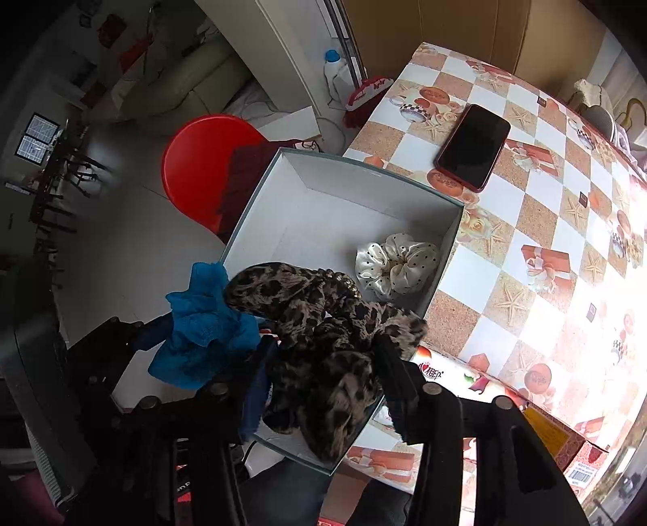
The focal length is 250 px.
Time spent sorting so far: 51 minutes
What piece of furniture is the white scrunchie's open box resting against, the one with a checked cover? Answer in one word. Table
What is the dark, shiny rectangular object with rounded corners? It is a smartphone.
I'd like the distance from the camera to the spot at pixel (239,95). 1.173 meters.
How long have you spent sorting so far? I have spent 51 minutes sorting so far.
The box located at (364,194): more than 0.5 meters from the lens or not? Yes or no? No.
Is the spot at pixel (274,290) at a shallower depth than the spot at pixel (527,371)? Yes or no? Yes.
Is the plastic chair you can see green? No, the plastic chair is red.
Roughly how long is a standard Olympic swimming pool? A standard Olympic swimming pool is 50 metres long.
